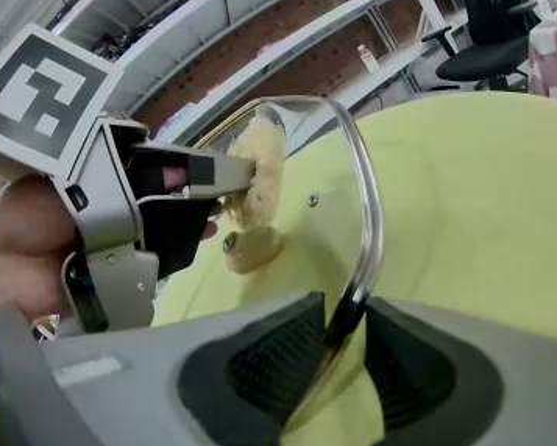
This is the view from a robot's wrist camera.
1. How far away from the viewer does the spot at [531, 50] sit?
about 9.4 inches
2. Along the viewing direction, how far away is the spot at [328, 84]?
about 63.9 inches
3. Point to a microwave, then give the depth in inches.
not in view
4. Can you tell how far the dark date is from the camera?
can't see any dark date
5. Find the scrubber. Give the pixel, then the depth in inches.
[269, 161], 7.4 inches
